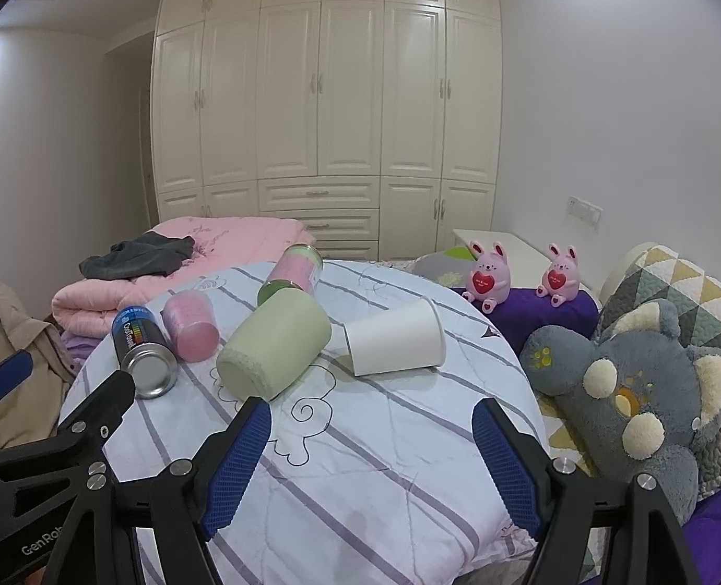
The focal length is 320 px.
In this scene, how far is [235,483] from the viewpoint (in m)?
0.08

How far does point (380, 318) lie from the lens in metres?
0.30

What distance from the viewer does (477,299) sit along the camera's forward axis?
0.74 meters

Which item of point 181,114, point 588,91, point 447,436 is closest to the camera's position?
point 447,436

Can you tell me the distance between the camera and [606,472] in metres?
0.43

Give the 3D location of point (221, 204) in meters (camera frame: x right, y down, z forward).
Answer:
(-0.943, -0.613, 1.991)

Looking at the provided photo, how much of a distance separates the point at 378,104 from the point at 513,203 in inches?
40.62

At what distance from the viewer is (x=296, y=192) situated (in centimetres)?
199.0

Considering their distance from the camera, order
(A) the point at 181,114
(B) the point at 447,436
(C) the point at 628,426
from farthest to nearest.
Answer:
(A) the point at 181,114 → (C) the point at 628,426 → (B) the point at 447,436

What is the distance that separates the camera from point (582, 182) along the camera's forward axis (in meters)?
1.09

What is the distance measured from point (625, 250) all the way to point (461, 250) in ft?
2.52

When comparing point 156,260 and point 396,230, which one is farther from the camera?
point 396,230

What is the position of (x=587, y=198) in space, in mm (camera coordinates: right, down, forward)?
(945, -421, 1073)

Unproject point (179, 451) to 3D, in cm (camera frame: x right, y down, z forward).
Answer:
(-15.2, 12.7, 21.2)

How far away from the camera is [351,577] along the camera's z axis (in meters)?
0.14

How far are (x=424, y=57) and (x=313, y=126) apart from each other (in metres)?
0.85

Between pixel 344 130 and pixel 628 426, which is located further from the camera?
pixel 344 130

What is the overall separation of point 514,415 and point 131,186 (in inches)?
153.08

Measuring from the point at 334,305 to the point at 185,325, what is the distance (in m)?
0.20

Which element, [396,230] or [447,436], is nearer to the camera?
[447,436]

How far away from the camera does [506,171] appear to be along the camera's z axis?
1818mm

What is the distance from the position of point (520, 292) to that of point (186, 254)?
1149 millimetres

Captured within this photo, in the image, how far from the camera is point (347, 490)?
7.62 inches
